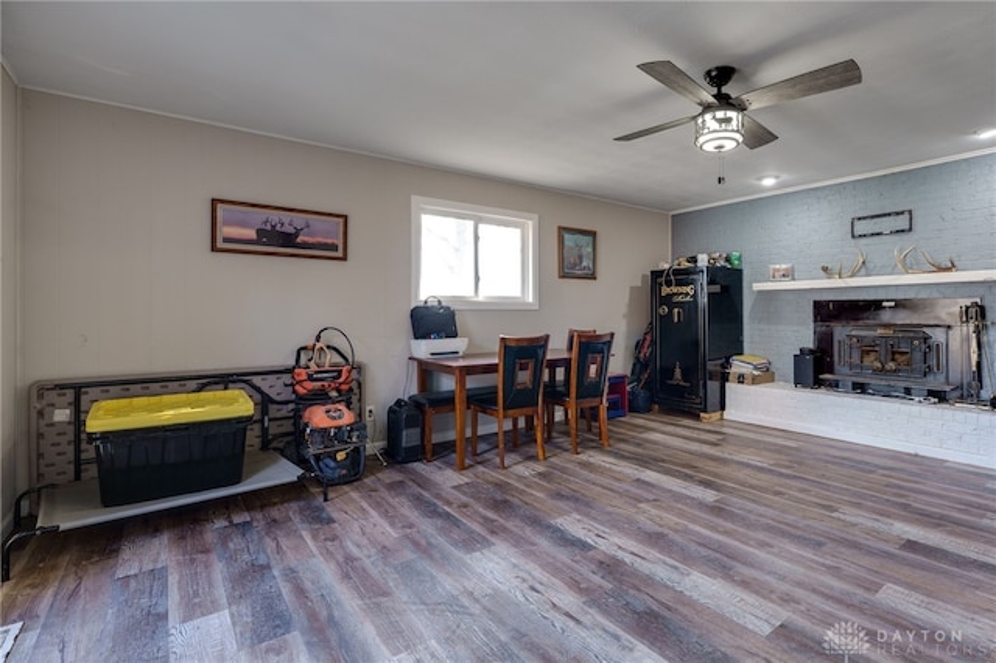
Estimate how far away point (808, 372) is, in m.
4.93
